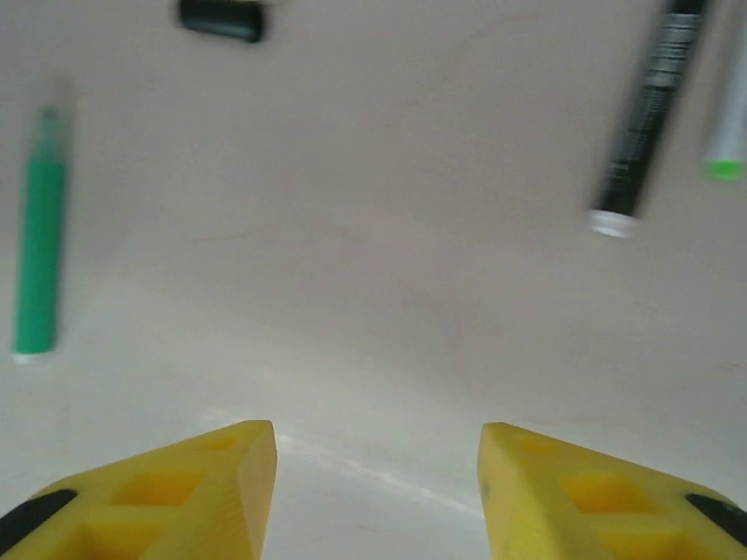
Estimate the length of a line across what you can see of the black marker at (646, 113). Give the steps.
Actual span ~ 1.3 cm
Opposite edges: (631, 108), (665, 120)
Span in the image = sqrt((665 - 631)**2 + (120 - 108)**2) = 36 px
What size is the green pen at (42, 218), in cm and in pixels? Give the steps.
Actual span ~ 12.6 cm
Opposite edges: (33, 360), (50, 102)
Span in the image = sqrt((50 - 33)**2 + (360 - 102)**2) = 259 px
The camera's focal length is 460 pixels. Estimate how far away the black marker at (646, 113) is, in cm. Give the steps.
Distance from the camera = focal length * actual span / span in the image = 460 * 1.3 / 36 = 16.6 cm
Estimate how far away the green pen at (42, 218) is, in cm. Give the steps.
Distance from the camera = focal length * actual span / span in the image = 460 * 12.6 / 259 = 22.4 cm
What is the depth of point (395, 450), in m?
0.203
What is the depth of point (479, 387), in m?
0.196
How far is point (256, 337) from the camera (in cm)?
21.1
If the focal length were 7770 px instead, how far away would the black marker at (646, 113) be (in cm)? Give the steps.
Distance from the camera = focal length * actual span / span in the image = 7770 * 1.3 / 36 = 280.6 cm
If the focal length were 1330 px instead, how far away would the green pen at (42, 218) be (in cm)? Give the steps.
Distance from the camera = focal length * actual span / span in the image = 1330 * 12.6 / 259 = 64.7 cm
